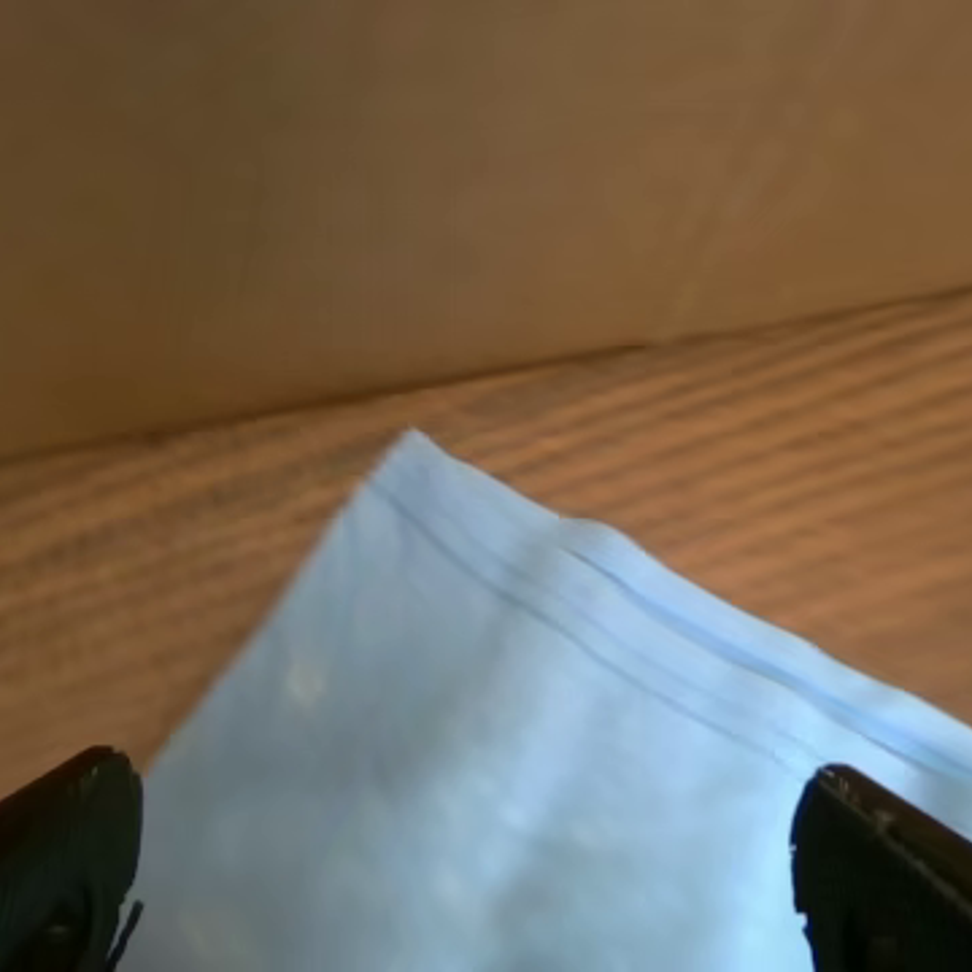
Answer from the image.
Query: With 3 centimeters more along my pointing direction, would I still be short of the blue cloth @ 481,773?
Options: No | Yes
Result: Yes
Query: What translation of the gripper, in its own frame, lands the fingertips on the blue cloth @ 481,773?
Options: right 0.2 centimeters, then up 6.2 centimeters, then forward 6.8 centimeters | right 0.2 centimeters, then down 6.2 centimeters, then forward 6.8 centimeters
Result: right 0.2 centimeters, then down 6.2 centimeters, then forward 6.8 centimeters
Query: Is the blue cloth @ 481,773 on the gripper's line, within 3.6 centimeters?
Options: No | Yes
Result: No
